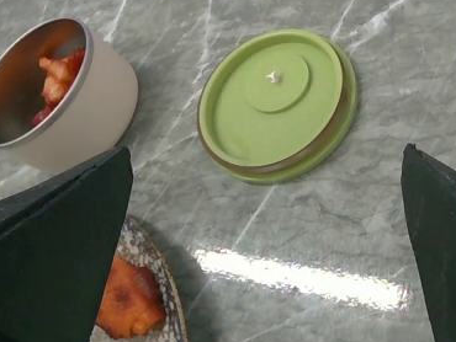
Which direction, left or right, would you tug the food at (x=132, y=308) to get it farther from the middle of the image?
left
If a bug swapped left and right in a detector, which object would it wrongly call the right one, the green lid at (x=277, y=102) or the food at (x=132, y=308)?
the food
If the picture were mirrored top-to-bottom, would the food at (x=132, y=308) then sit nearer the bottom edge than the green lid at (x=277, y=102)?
no
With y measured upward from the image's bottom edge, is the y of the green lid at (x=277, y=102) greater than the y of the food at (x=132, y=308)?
yes
